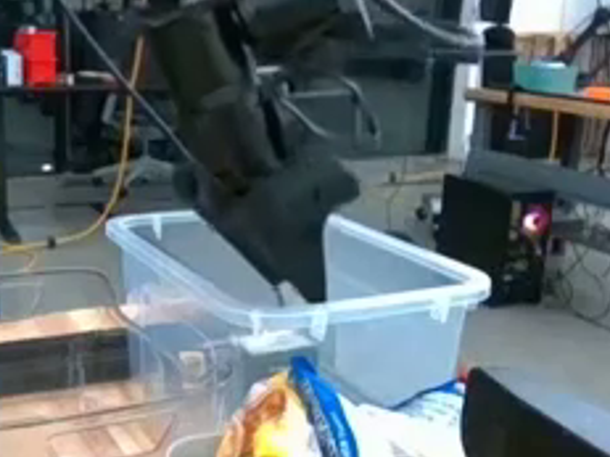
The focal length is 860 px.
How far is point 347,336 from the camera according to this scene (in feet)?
1.632

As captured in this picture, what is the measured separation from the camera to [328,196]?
0.512 metres

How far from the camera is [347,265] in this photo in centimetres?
68.6

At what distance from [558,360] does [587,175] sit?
0.837 metres

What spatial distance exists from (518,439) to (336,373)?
1.342ft

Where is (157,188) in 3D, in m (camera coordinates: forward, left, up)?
(4.776, 0.836, 0.222)

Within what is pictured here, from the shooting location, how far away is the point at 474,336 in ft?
10.876

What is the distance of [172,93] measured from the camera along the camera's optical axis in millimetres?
540

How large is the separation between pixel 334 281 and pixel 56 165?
14.425ft

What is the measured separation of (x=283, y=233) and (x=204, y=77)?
0.107 m

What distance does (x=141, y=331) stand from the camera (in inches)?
25.42

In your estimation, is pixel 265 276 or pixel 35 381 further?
pixel 35 381

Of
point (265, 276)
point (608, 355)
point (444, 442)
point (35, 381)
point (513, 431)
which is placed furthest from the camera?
point (608, 355)

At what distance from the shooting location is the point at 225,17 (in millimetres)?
527

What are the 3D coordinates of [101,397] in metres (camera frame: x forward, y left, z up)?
(0.689, 0.168, -0.139)

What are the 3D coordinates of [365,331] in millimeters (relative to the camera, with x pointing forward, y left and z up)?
(504, -33, -59)

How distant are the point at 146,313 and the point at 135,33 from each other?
201mm

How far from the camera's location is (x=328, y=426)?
1.377 feet

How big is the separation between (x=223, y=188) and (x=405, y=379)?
0.527ft

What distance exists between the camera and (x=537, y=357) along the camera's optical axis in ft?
10.323

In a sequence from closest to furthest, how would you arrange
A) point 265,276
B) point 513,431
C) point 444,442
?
1. point 513,431
2. point 444,442
3. point 265,276

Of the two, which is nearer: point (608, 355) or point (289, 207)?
point (289, 207)
